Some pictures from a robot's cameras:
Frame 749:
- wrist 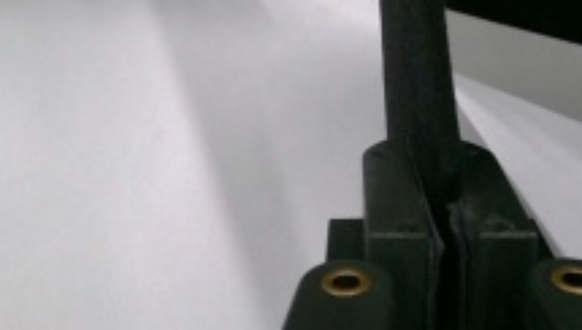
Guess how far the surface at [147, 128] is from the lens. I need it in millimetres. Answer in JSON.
{"answer_mm": 240}
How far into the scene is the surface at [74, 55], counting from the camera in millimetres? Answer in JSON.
{"answer_mm": 267}
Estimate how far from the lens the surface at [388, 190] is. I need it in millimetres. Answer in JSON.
{"answer_mm": 88}
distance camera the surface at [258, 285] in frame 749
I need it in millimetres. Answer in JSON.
{"answer_mm": 197}
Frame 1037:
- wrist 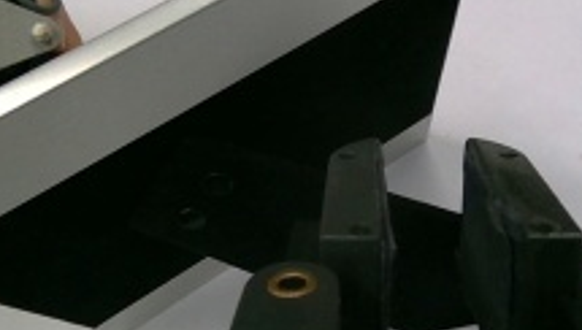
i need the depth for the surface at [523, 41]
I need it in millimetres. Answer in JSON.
{"answer_mm": 286}
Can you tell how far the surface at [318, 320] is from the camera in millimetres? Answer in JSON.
{"answer_mm": 64}
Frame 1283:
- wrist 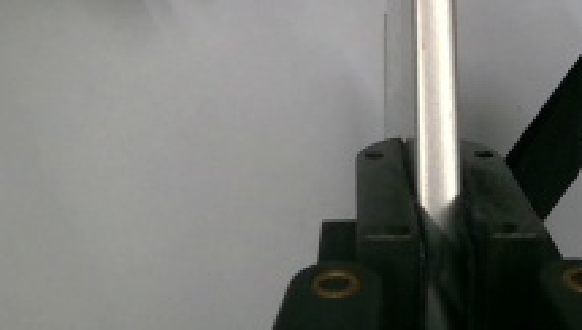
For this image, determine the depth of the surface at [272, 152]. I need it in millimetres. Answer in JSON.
{"answer_mm": 278}
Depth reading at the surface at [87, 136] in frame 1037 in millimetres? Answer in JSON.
{"answer_mm": 139}
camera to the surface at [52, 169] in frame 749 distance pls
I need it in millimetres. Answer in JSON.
{"answer_mm": 239}
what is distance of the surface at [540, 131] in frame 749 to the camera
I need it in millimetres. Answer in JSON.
{"answer_mm": 203}
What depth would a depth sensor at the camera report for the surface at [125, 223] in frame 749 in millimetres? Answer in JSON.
{"answer_mm": 220}
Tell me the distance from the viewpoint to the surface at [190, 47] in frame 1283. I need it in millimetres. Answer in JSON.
{"answer_mm": 293}
